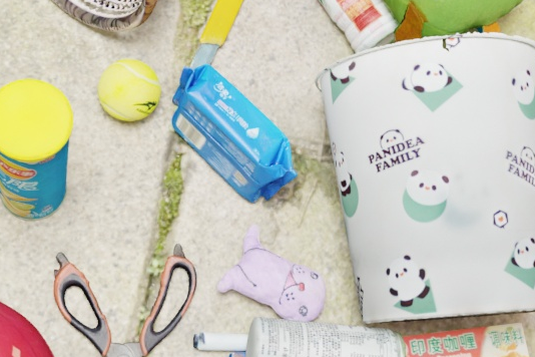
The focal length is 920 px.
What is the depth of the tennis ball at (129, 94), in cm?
96.1
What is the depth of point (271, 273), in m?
0.918
